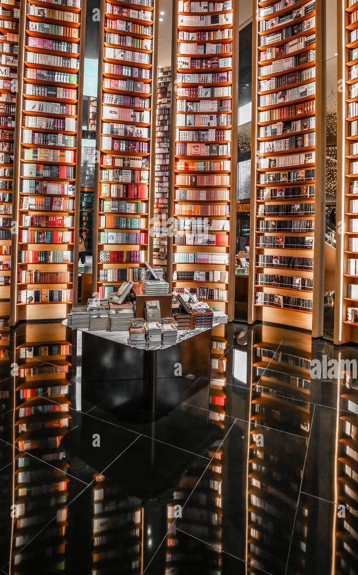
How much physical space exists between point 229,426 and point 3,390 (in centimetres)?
207

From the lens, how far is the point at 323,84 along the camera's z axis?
16.1 ft

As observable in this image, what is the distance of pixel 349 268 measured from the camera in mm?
4893

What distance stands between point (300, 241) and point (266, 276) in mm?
808

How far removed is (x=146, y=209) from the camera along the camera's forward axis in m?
6.02

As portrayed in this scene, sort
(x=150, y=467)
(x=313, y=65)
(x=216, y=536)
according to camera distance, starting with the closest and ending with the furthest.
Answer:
(x=216, y=536), (x=150, y=467), (x=313, y=65)

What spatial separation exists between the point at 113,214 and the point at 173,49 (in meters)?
2.89

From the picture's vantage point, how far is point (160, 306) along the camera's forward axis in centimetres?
348

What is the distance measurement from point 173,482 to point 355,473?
1142 mm

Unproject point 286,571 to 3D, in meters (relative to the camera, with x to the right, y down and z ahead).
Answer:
(0.46, 1.22, 1.68)

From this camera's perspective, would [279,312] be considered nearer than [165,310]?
No

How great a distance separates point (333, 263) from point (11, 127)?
609 cm

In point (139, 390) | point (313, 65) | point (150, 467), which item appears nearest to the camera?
point (150, 467)

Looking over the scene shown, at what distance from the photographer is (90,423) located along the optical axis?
9.49 feet

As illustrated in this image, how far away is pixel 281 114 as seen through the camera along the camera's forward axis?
544 centimetres

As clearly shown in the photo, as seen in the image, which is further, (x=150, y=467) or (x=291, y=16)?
(x=291, y=16)

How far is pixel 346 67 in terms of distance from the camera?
456 cm

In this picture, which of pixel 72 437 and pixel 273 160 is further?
pixel 273 160

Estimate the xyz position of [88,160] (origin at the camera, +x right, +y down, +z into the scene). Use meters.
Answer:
(-2.02, -2.84, 7.78)

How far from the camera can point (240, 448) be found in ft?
8.53

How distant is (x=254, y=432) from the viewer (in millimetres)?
2807

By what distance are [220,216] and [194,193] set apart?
2.05 ft

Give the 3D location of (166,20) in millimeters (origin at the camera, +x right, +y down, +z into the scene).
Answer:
(-347, -7356, 9254)
